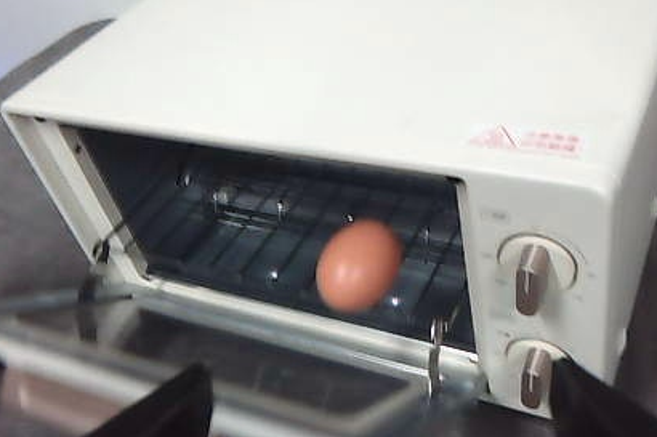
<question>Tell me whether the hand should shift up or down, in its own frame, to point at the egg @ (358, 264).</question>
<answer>Down</answer>
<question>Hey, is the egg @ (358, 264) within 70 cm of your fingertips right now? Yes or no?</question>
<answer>Yes</answer>
